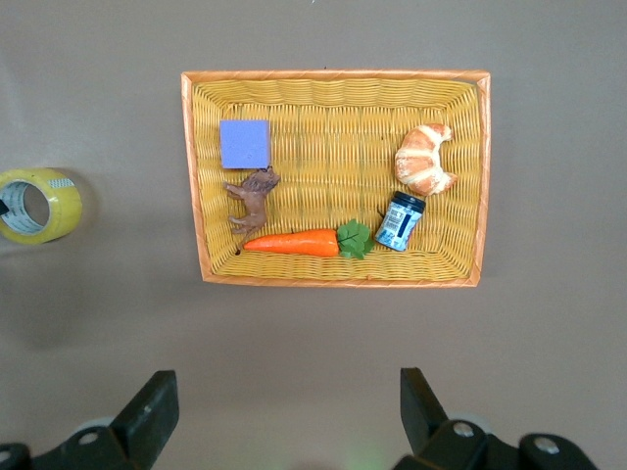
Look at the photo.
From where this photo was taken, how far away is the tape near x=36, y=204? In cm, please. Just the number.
58.4
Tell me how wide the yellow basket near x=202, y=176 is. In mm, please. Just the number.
392
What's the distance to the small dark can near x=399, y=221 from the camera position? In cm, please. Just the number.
52.6
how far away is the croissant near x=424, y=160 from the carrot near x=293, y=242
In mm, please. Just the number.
216
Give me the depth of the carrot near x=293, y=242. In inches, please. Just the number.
21.9
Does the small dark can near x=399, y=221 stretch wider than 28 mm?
Yes.
